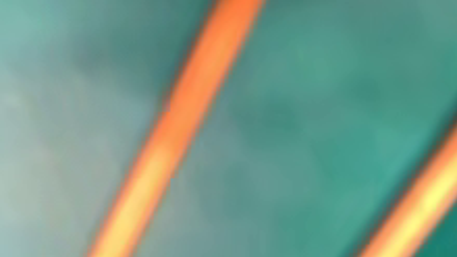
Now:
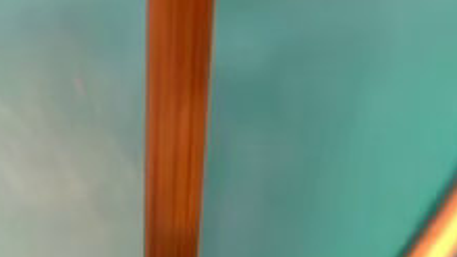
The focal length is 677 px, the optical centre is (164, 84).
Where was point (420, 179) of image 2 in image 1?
[433, 120]
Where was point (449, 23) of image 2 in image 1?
out of view
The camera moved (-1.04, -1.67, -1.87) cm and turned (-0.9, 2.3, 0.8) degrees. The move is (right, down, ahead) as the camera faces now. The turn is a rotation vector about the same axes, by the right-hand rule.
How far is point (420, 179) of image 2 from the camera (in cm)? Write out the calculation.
Match in image 1: (433, 120)
Lens distortion: small
Without the rotation = (433, 120) rotated by (0.9, -2.3, -0.8) degrees = (402, 105)
Shift in y = 105 - 179 = -74 px
Pixels from centre = 105 - 84 = 21 px
Depth = (focal length * move down - pixels from centre * move ahead) / shift = (677 * (-1.67) - 21 * (-1.87)) / (-74) = (-1130.59 - (-39.27)) / (-74) = -1091.32 / (-74) = 14.7 cm
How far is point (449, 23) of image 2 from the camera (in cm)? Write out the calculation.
Match in image 1: out of view, so can't triangulate
Depth by eye ≈ 13.4 cm
